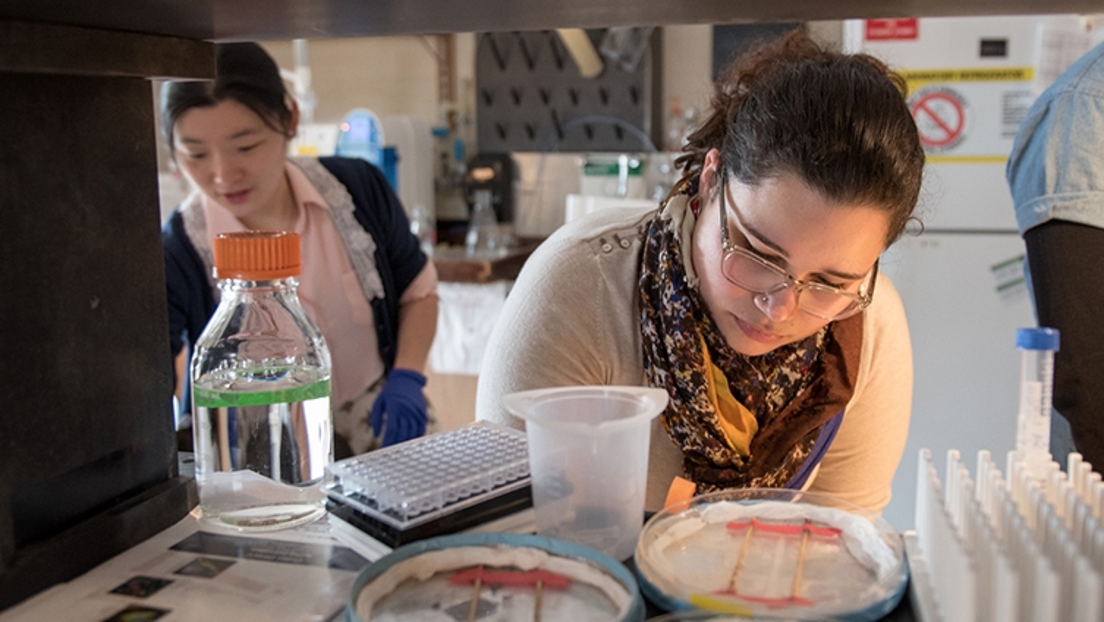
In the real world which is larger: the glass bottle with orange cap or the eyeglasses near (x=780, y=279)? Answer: I think the glass bottle with orange cap.
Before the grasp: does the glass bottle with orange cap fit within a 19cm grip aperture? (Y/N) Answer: Y
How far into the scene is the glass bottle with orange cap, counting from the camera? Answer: 85.9cm or so.
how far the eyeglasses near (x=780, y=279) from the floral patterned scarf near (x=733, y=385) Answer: Roughly 19.7cm in a straight line.
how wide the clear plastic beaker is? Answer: Close to 9.2cm.
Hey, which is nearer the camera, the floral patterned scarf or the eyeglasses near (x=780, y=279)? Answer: The eyeglasses is nearer the lens.
